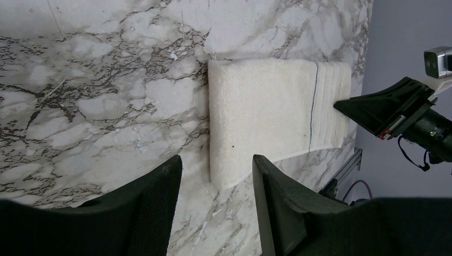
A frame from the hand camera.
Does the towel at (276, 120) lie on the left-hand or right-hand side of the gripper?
Right
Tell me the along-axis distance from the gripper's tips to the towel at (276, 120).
14.7 centimetres
